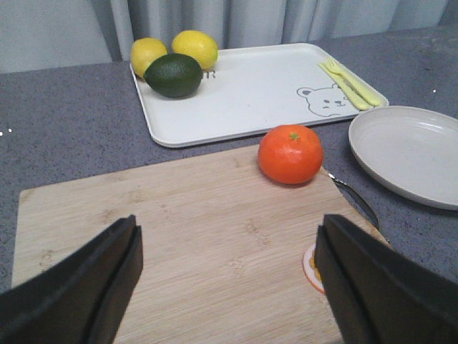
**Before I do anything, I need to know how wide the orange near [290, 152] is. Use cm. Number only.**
7.0

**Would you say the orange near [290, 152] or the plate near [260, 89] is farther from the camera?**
plate

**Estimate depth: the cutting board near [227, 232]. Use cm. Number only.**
34.0

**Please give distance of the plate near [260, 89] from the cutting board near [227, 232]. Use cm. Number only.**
30.8

